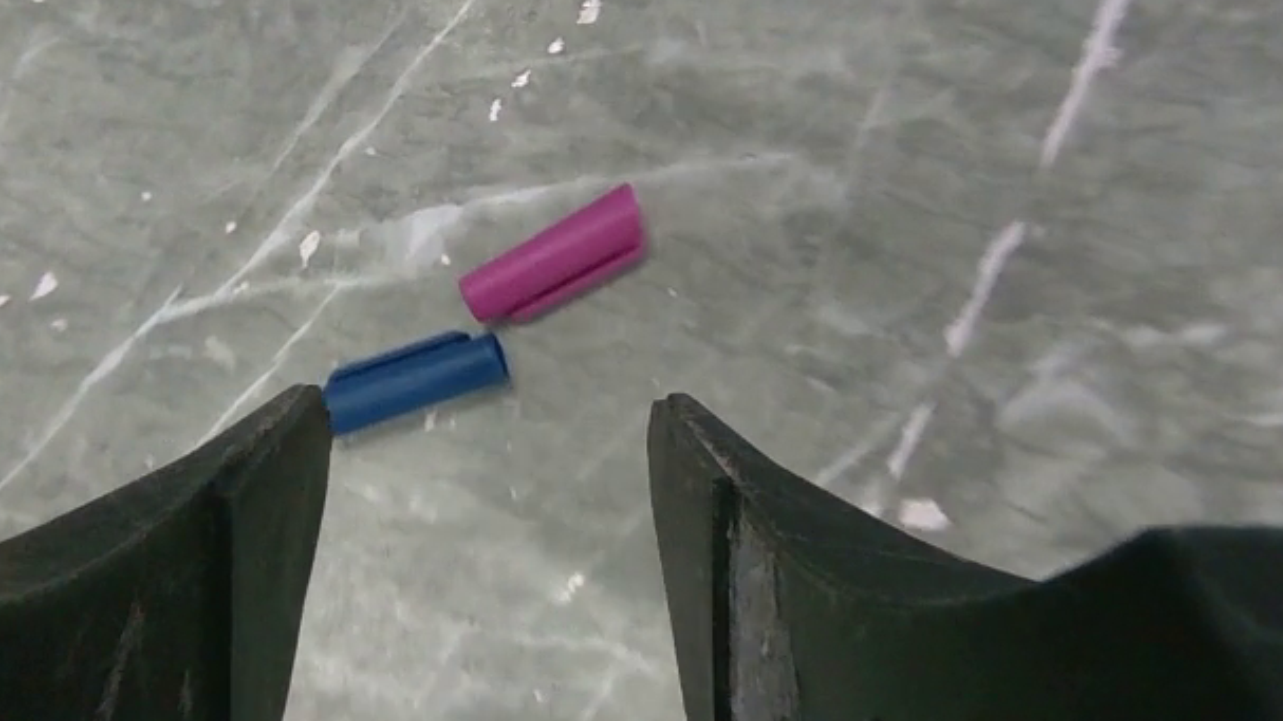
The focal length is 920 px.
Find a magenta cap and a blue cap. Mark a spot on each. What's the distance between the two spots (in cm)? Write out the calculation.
Magenta cap: at (584, 250), depth ≈ 19.3 cm
Blue cap: at (449, 366), depth ≈ 19.5 cm
Offset in the image plane ≈ 3.8 cm
Depth offset = 19.5 - 19.3 = 0.2 cm
Distance = sqrt(offset in the image plane^2 + depth offset^2) = sqrt(3.8^2 + 0.2^2) = 3.8 cm
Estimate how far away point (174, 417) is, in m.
0.213
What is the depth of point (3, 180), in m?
0.224
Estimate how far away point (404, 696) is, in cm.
20.1
